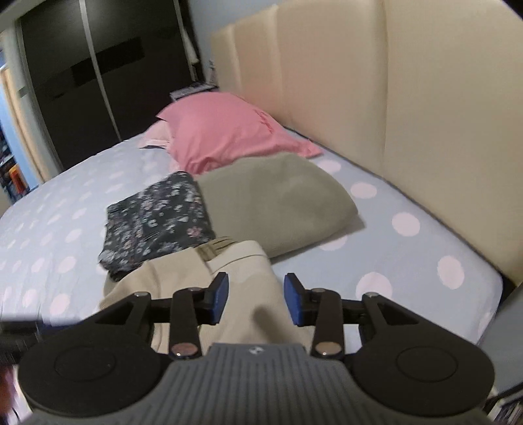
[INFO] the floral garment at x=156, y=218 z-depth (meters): 0.456
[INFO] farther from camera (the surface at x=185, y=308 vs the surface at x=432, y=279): surface at x=432, y=279
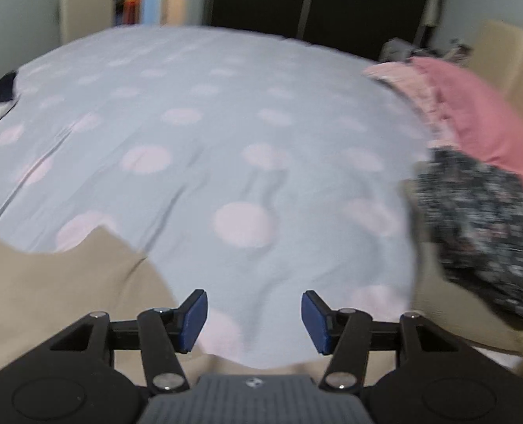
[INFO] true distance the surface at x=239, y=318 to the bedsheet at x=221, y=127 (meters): 0.328
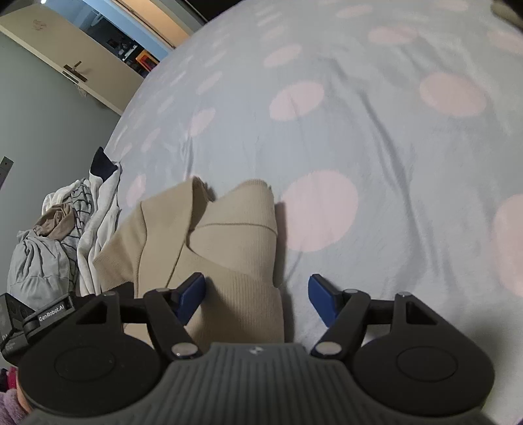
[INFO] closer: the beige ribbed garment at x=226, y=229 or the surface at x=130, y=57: beige ribbed garment at x=226, y=229
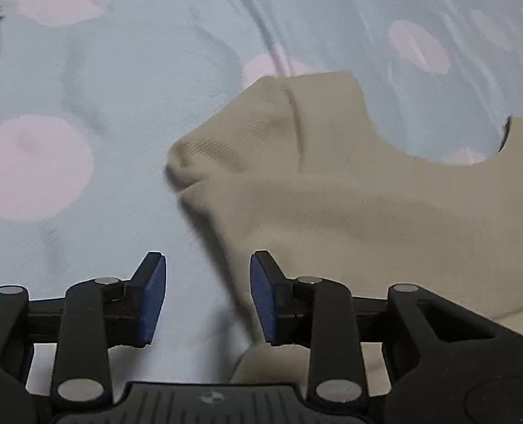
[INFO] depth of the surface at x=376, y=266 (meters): 0.224
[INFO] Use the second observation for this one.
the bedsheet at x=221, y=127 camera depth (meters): 0.468
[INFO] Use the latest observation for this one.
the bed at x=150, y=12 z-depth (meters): 0.279
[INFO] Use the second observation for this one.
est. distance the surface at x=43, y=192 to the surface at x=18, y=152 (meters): 0.151
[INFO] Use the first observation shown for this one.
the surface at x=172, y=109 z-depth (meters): 0.897
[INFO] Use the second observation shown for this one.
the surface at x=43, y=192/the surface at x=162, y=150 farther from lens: surface at x=162, y=150
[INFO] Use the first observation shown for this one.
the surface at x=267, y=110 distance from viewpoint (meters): 0.917
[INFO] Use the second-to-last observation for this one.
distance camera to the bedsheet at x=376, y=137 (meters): 0.162
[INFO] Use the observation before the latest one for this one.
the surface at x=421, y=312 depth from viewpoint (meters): 0.070
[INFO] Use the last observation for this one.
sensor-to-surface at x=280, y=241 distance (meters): 0.211
